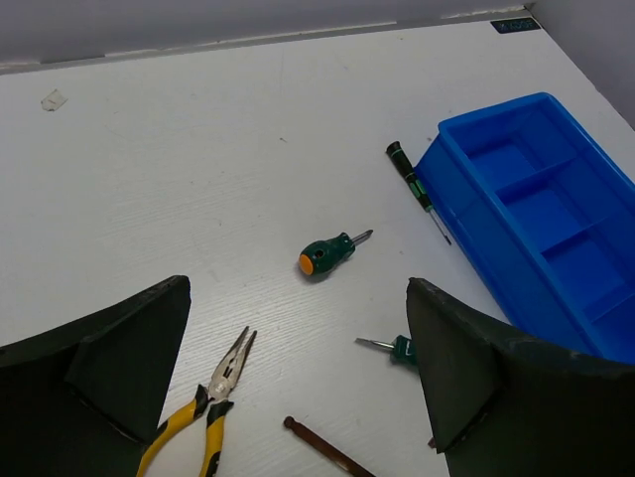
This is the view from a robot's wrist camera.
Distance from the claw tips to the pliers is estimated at 22.9 cm.
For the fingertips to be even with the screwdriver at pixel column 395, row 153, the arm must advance 31.9 cm.
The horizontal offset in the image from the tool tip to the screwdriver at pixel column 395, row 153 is 11.1 cm right.
